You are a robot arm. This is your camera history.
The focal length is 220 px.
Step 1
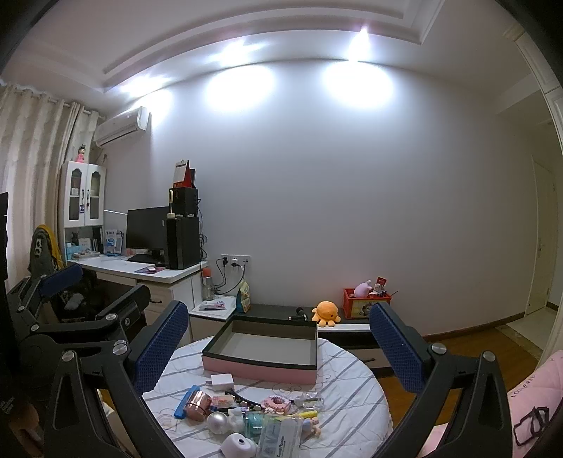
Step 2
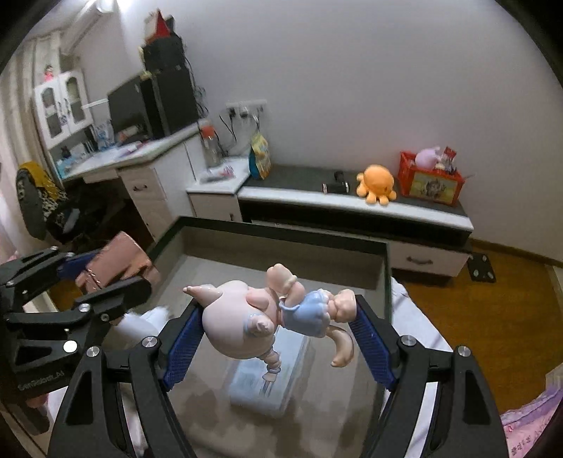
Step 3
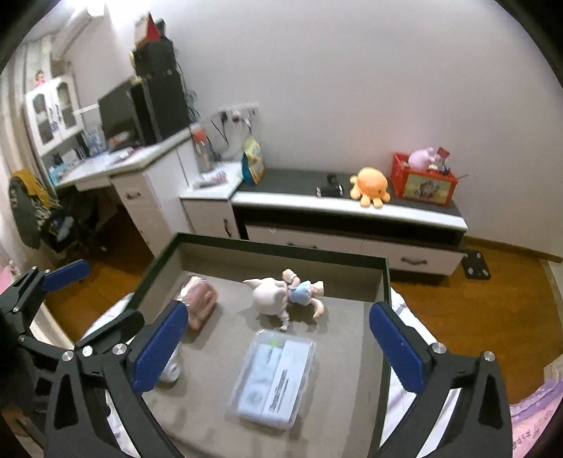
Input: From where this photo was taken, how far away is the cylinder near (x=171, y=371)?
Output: 0.2 m
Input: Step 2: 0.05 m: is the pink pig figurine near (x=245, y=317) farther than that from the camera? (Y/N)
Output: Y
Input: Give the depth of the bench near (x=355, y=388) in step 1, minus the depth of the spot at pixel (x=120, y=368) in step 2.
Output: 0.3 m
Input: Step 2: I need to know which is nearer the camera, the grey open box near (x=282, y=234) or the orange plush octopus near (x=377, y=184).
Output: the grey open box
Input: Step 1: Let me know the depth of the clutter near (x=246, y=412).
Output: 0.3 m
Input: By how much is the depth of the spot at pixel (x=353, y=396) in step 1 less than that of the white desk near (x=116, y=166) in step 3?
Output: 0.4 m
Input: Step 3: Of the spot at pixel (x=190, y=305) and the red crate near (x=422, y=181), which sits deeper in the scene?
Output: the red crate near (x=422, y=181)
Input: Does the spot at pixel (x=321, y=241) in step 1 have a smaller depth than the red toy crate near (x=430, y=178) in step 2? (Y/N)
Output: N
